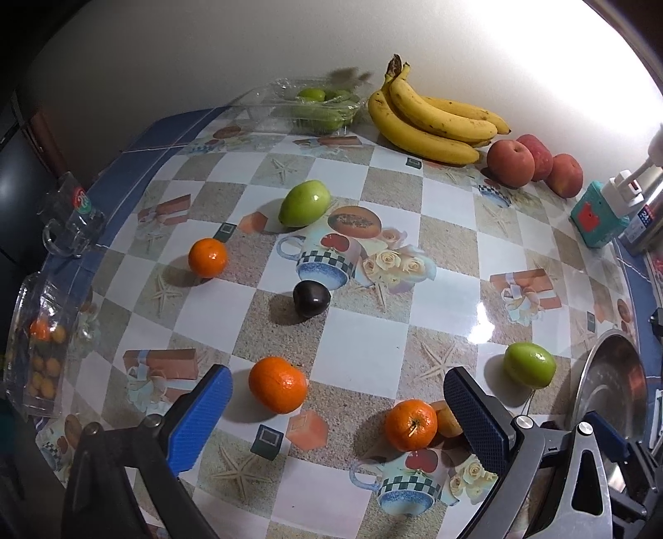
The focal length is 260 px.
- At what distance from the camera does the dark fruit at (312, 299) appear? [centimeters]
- Depth: 19 cm.
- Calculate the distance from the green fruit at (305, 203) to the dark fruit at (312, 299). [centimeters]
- Close to 9 cm.
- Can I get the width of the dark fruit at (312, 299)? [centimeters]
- Close to 3 cm.
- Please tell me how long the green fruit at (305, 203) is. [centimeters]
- Looks like 5 cm.
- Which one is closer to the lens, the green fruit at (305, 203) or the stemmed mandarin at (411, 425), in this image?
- The stemmed mandarin.
